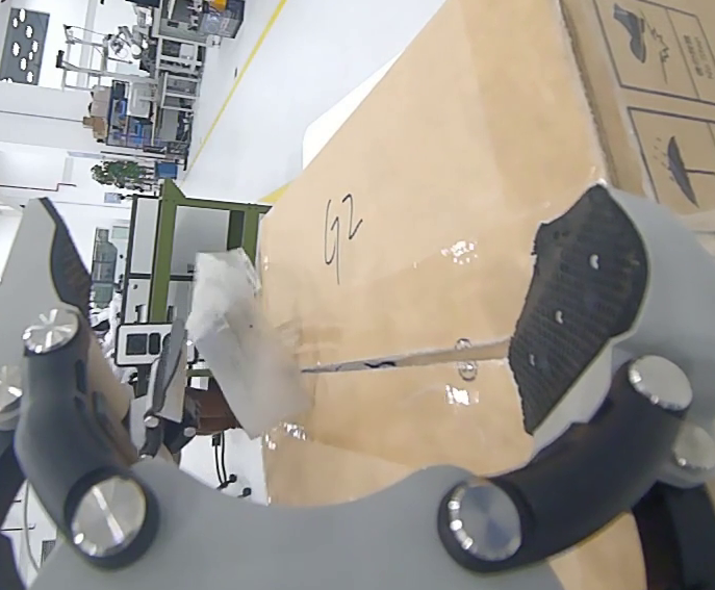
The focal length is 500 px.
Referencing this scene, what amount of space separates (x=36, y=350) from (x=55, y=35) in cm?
647.7

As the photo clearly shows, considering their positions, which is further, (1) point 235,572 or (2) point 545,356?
(2) point 545,356

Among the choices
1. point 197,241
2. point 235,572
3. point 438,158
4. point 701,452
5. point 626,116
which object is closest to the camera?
point 235,572

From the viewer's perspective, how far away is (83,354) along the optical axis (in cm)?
8.2

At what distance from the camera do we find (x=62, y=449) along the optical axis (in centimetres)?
6.9

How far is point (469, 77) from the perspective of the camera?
164mm

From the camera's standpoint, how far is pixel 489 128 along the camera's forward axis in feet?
0.511

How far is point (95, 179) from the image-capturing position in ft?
18.039

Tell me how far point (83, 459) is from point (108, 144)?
5747 mm

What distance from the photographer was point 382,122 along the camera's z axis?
0.217 m

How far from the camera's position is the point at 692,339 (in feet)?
0.254

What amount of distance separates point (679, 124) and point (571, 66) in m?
0.038

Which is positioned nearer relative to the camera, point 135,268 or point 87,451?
point 87,451

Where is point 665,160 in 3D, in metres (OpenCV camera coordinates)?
(0.084, -0.035, 0.133)

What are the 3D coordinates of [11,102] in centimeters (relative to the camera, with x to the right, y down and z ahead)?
(-375.5, -198.9, 473.0)

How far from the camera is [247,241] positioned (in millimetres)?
1784

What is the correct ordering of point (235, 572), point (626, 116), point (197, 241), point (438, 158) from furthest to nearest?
point (197, 241), point (438, 158), point (626, 116), point (235, 572)

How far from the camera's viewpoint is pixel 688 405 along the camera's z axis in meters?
0.075

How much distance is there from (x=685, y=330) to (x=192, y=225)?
1.892 metres

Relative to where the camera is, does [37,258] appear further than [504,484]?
Yes

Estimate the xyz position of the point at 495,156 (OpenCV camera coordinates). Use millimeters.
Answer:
(43, -43, 154)

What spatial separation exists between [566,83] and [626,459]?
0.101m
